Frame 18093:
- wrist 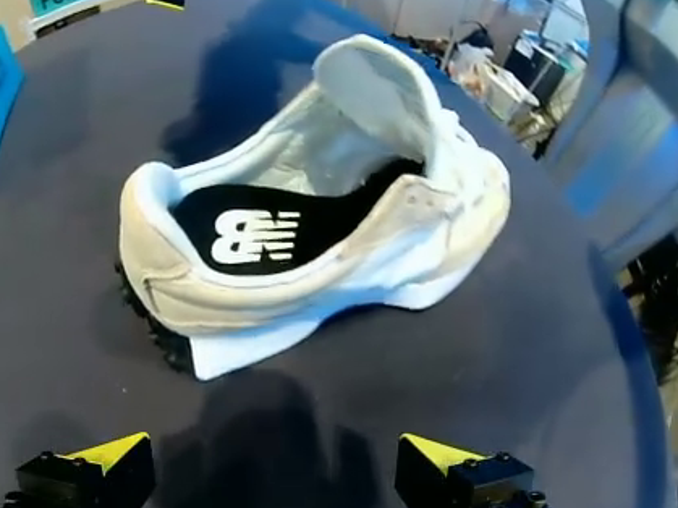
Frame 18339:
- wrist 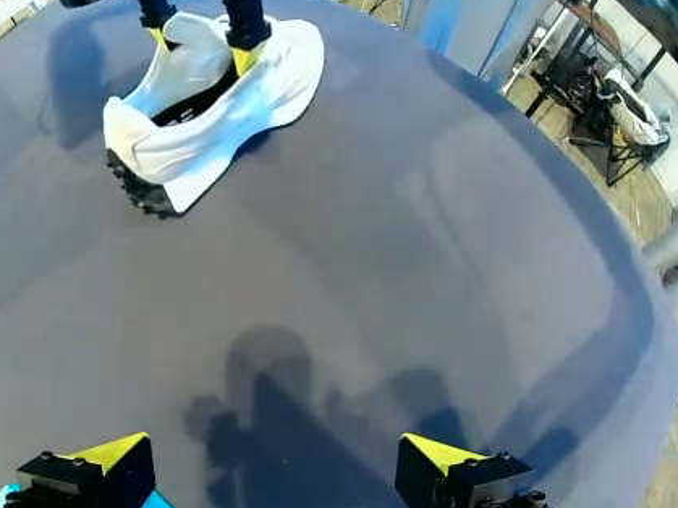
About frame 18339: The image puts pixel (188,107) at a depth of 28.3 centimetres.
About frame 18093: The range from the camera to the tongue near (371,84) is 14.3 centimetres.
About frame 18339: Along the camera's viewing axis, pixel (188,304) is 26.8 centimetres out.
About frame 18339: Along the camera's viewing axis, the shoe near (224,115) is 26.5 centimetres out.
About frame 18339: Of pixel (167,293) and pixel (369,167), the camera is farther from pixel (369,167).
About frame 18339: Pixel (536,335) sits 30.7 centimetres from the camera.
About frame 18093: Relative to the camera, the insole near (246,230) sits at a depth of 16.7 centimetres.
